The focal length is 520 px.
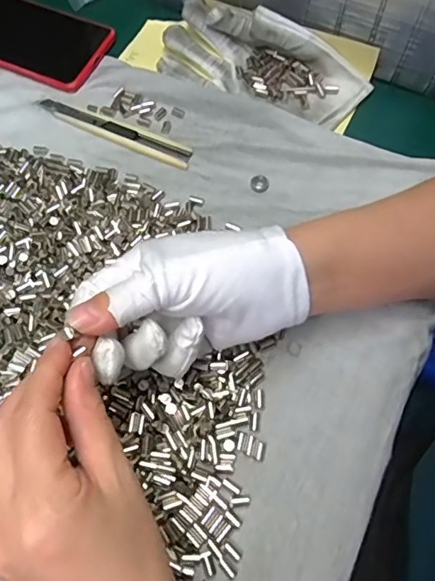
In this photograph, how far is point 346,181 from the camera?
1.267 ft

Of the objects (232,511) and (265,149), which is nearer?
(232,511)

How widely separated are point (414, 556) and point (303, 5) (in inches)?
14.74

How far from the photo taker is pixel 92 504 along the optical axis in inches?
8.21

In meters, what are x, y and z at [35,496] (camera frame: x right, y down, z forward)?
(-0.068, 0.077, 0.198)

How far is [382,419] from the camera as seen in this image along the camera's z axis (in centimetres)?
32.2

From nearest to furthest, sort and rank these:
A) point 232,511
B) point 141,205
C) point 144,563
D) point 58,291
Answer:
point 144,563, point 232,511, point 58,291, point 141,205

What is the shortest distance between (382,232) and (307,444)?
0.132 metres

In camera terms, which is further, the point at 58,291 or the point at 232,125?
the point at 232,125

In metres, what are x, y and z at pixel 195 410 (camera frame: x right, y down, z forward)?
(-0.013, 0.071, 0.316)

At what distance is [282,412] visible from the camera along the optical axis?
0.325 m

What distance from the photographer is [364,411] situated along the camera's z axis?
323mm

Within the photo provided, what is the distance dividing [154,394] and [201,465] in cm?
4.8

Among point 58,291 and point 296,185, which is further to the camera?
point 296,185

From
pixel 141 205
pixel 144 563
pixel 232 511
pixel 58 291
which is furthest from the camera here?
pixel 141 205

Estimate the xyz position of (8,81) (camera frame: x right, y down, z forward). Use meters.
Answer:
(-0.178, -0.178, 0.418)

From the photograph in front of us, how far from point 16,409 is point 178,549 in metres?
0.136

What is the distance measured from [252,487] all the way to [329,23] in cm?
34.2

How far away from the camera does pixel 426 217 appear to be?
312 mm

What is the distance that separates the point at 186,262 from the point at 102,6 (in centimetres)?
34.2

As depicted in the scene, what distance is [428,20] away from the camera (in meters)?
0.359

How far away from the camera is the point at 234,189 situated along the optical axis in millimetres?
385

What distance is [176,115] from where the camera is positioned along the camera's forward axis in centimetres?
41.1
